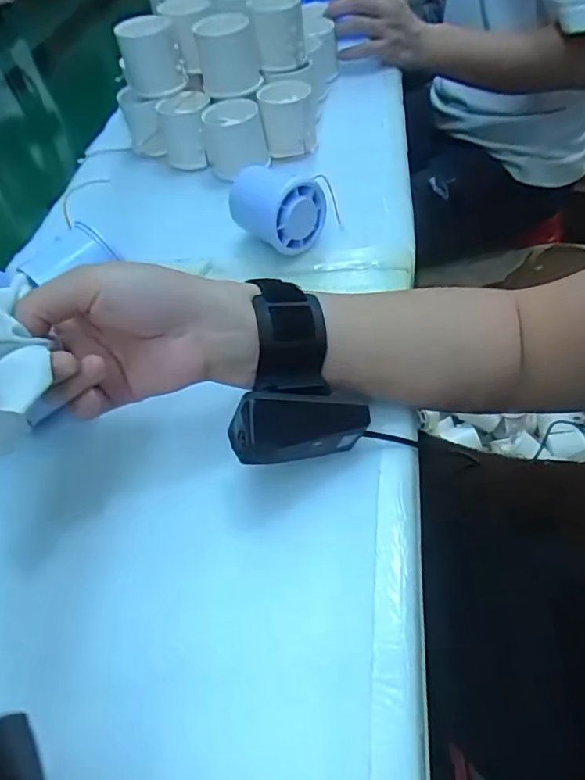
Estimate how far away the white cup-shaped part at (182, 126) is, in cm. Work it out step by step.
Edge pixels: (183, 91), (183, 170)
Physical size ≈ 7.7 cm
Size in the image = 170 - 91 = 79 px
Focal length ≈ 520 px
Depth = focal length * physical size / size in the image = 520 * 7.7 / 79 = 50.7 cm
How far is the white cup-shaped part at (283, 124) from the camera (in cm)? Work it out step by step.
Edge pixels: (286, 79), (286, 158)
Physical size ≈ 7.7 cm
Size in the image = 158 - 79 = 79 px
Depth = focal length * physical size / size in the image = 520 * 7.7 / 79 = 50.7 cm
